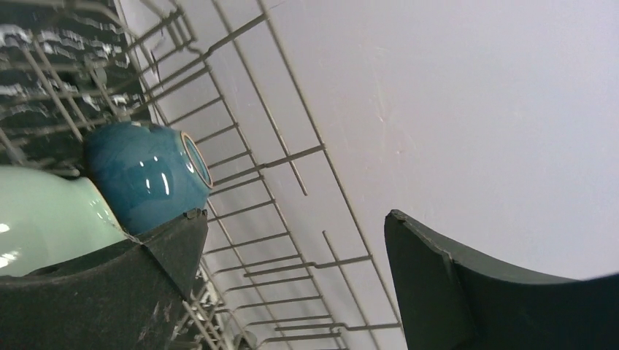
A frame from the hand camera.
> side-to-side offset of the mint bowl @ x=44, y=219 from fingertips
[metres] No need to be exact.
left by 0.14m
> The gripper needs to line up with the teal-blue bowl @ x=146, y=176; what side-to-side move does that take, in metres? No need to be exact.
left by 0.13m
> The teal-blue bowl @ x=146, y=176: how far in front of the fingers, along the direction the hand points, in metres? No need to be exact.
0.09m
